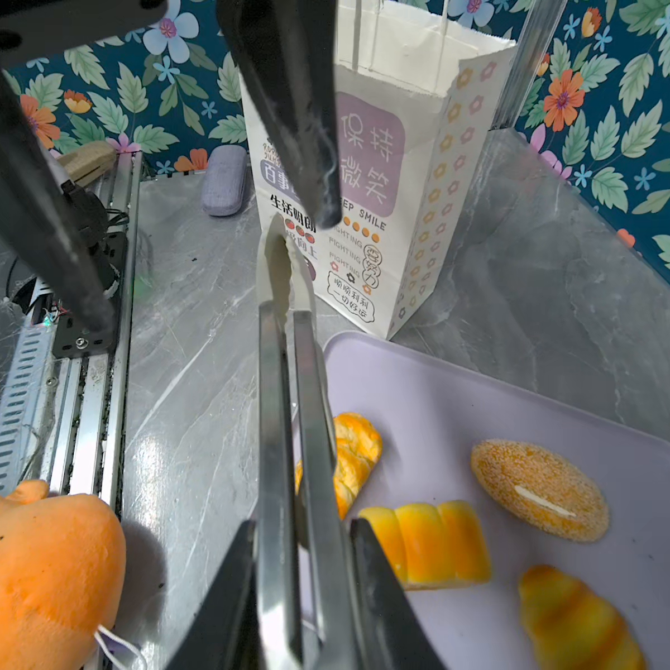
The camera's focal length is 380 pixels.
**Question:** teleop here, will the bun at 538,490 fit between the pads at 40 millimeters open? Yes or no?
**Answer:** no

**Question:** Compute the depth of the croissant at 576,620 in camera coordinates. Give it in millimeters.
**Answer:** It's about 266 millimeters away.

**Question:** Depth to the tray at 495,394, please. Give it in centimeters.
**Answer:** Estimated at 41.3 centimeters.

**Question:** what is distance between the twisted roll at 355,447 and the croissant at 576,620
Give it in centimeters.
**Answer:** Roughly 18.8 centimeters.

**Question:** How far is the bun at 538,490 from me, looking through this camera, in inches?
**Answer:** It's 12.4 inches away.

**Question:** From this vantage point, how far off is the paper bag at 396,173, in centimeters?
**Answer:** About 30.1 centimeters from the camera.

